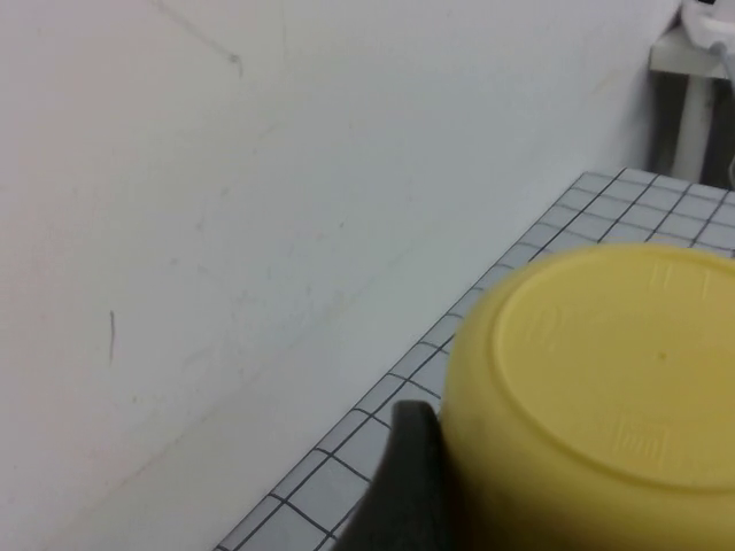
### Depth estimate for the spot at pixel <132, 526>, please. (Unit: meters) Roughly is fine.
0.42 m.

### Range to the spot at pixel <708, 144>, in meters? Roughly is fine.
0.93 m.

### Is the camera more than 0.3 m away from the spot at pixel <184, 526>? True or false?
True.

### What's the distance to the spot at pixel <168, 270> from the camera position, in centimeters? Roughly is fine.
38 cm.

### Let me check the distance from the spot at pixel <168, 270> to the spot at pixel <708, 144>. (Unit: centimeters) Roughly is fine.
80 cm.

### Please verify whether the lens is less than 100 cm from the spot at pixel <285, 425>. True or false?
True.

